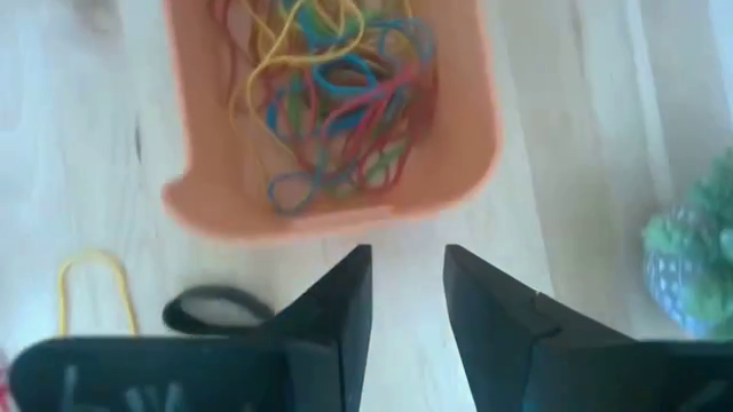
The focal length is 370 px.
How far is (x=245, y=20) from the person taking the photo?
0.221m

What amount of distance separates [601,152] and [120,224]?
0.999 feet

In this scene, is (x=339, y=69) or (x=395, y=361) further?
(x=395, y=361)

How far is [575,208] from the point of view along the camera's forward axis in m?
0.240

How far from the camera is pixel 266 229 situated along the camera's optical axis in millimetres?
159

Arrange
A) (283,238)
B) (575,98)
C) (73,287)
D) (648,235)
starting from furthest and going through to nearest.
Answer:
1. (575,98)
2. (73,287)
3. (648,235)
4. (283,238)

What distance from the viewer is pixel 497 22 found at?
0.237 meters

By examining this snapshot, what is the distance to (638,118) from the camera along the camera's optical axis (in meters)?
0.243

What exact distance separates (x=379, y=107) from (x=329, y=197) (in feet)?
0.200

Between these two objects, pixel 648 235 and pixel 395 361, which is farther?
pixel 395 361

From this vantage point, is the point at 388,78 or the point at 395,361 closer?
the point at 388,78

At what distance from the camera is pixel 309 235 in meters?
0.157

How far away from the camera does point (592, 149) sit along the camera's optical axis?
9.49 inches

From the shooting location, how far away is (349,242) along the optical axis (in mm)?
229

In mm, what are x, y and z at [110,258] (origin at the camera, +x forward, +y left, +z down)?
(219, 150, 31)

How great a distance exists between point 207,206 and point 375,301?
116 millimetres

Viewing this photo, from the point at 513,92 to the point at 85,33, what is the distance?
0.866ft

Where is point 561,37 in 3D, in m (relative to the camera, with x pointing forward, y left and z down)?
(0.240, -0.129, -0.110)

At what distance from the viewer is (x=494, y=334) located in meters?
0.076

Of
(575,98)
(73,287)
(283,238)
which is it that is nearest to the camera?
(283,238)

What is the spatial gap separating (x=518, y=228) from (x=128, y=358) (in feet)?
0.774

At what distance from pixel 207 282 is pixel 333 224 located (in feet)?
0.365

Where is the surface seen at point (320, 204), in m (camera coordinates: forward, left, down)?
(0.225, 0.026, -0.001)
